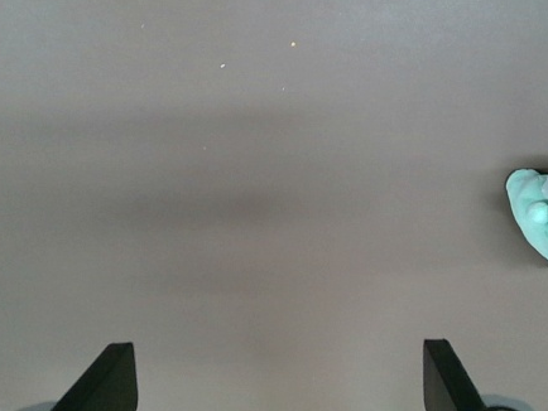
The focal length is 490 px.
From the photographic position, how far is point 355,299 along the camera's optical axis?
615 mm

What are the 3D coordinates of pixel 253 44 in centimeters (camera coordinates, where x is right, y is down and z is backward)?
(-2.3, -17.8, -53.2)

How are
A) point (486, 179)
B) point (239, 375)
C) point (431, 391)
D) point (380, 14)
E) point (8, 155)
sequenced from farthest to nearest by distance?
point (239, 375), point (8, 155), point (486, 179), point (380, 14), point (431, 391)

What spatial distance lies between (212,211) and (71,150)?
7.19 inches

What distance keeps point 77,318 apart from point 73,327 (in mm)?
15

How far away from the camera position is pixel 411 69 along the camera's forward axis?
52.0 cm

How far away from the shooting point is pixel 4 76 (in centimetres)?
57.7

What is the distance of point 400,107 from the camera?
1.753 feet

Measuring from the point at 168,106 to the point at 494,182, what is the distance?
0.39m

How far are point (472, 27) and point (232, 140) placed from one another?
0.29 metres

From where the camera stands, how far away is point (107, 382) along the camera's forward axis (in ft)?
0.45

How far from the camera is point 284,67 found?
0.54 m

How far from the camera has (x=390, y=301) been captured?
2.002 feet

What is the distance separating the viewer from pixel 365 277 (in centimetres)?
60.4

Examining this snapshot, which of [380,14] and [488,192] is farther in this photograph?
[488,192]

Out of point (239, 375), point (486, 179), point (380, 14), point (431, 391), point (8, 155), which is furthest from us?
point (239, 375)

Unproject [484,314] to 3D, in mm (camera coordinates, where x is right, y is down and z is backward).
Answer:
(263, 137, -601)

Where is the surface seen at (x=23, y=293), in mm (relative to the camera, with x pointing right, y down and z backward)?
(-324, 113, -667)

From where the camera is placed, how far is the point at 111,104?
57.3cm

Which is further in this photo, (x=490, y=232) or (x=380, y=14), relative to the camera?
(x=490, y=232)

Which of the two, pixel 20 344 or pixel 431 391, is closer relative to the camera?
pixel 431 391

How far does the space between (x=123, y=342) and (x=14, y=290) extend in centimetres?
15.5

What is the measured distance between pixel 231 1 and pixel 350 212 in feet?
0.90
